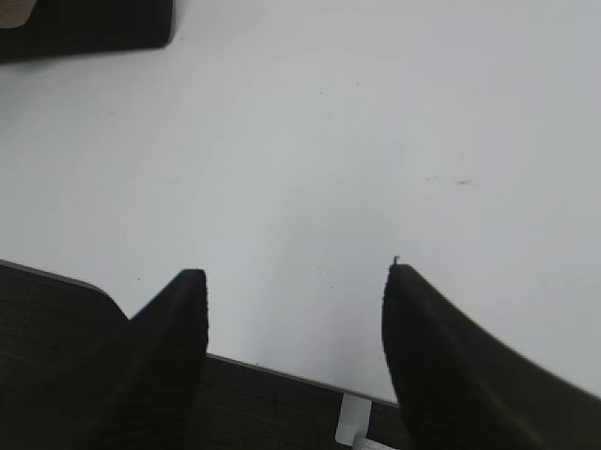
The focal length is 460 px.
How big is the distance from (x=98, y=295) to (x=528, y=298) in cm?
30.0

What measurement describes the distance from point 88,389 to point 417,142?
35.5 centimetres

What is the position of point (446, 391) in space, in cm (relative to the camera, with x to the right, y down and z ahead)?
(2.4, 3.1, 7.9)

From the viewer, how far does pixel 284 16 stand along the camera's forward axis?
0.444 m

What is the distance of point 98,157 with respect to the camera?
0.357 metres

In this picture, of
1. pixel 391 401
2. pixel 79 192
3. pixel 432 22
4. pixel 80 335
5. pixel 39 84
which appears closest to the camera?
pixel 391 401

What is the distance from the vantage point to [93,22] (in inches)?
14.90

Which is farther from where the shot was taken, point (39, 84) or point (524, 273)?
point (39, 84)

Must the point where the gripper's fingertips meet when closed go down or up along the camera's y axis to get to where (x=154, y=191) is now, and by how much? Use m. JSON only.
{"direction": "up", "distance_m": 0.038}

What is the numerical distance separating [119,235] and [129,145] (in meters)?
0.077

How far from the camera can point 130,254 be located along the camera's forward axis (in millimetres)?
324

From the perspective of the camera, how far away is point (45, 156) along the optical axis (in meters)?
0.354

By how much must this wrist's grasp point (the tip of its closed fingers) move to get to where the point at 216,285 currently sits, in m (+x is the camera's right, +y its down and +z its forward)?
(-0.058, 0.028, 0.197)

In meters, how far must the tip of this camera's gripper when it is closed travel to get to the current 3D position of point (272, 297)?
0.201

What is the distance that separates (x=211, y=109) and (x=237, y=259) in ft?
0.449

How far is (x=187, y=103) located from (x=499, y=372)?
14.09 inches

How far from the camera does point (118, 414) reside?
63 mm

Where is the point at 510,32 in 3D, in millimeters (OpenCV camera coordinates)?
(206, -175, 461)

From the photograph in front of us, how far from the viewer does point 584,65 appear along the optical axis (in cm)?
45.0

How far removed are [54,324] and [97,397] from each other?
48.73 inches

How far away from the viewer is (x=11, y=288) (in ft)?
3.816

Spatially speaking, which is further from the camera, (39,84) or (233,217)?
(39,84)

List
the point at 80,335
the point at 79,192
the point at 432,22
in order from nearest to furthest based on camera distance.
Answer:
the point at 79,192, the point at 432,22, the point at 80,335

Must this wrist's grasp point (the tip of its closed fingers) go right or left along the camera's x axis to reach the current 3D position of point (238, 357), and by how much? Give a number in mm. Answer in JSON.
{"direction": "left", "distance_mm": 40}

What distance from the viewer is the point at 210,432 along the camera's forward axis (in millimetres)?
1036

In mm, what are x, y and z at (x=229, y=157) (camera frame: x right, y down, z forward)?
(-58, -40, 367)
